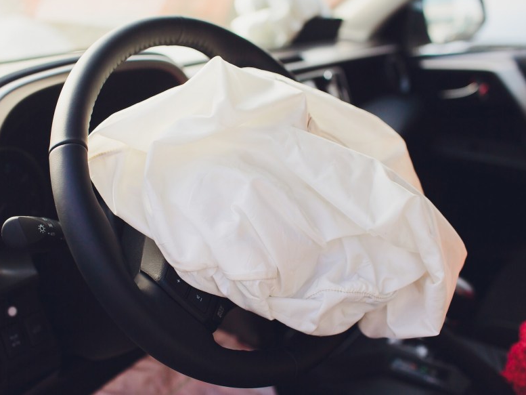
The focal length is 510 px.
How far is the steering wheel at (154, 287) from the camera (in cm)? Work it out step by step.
Endpoints: (149, 17), (228, 387)
Physical span ≈ 38.3 cm
Apparent span = √((228 - 149)² + (387 - 17)²) = 378 px
Distance = focal length × physical span / apparent span = 510 × 38.3 / 378 = 51.7 cm
